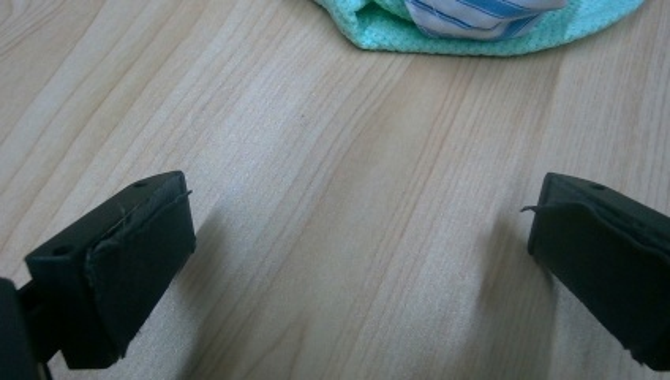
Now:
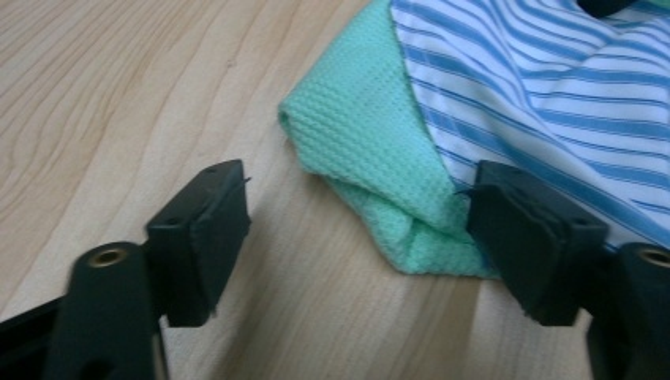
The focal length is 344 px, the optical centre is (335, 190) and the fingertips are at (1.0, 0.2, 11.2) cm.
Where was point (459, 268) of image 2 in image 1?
[405, 43]
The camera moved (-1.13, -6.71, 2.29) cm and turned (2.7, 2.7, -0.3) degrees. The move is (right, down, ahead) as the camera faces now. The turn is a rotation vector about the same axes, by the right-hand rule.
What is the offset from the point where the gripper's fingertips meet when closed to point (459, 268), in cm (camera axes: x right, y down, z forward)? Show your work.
In image 1: (405, 43)
Lens distortion: small
Without the rotation = (405, 43) rotated by (-2.7, -2.7, 0.3) degrees = (388, 63)
Shift in y = 63 - 268 = -205 px
Pixels from centre = 63 - 190 = -127 px
Depth = (focal length × move down - pixels from centre × move ahead) / shift = (344 × (-6.71) - (-127) × 2.29) / (-205) = (-2308.24 - (-290.83)) / (-205) = -2017.41 / (-205) = 9.8 cm
Right of the camera = (x - centre x) × depth / focal length = (459 - 335) × 9.8 / 344 = 3.5 cm
Down from the camera = (y - centre y) × depth / focal length = (268 - 190) × 9.8 / 344 = 2.2 cm
From the fingertips = (right, down, depth) - fingertips = (3.5, 2.2, 9.8) - (1.0, 0.2, 11.2) = (2.5, 2.0, -1.4) cm
Is that point where the fingertips would close? maybe
